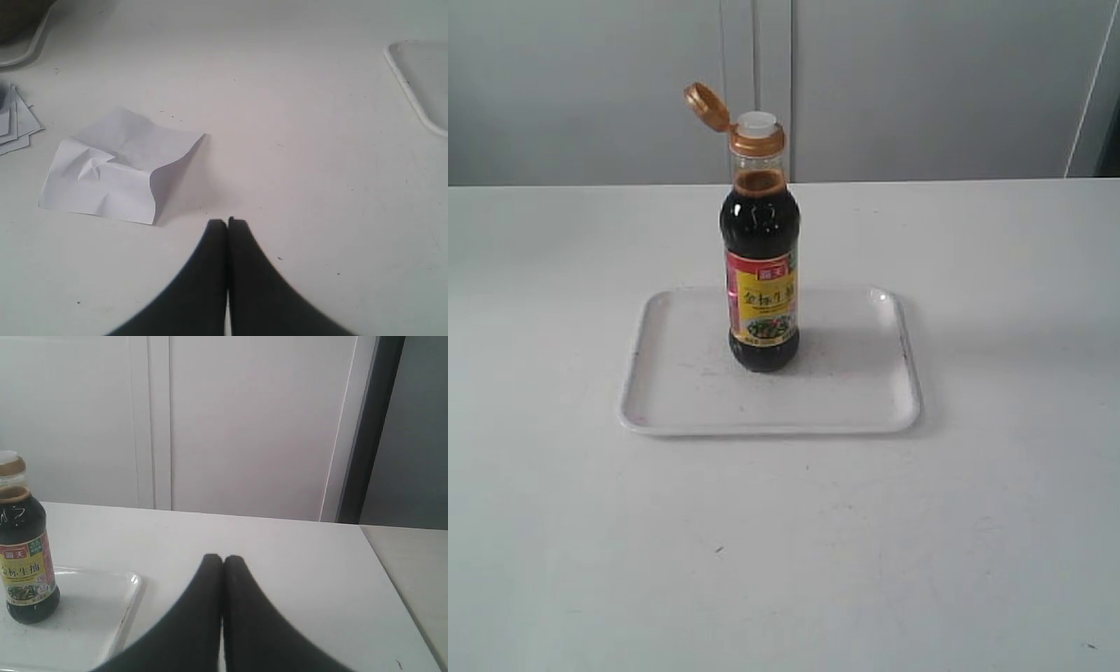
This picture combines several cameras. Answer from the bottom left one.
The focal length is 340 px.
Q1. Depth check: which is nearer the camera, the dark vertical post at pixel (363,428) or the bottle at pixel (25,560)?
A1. bottle

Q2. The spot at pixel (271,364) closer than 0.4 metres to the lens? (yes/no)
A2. No

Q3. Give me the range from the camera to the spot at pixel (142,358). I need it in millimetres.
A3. 1033

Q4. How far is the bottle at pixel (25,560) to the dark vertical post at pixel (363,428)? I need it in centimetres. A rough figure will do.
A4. 93

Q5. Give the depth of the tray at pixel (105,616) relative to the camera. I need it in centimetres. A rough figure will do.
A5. 50

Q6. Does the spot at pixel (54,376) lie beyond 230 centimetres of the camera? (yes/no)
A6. No

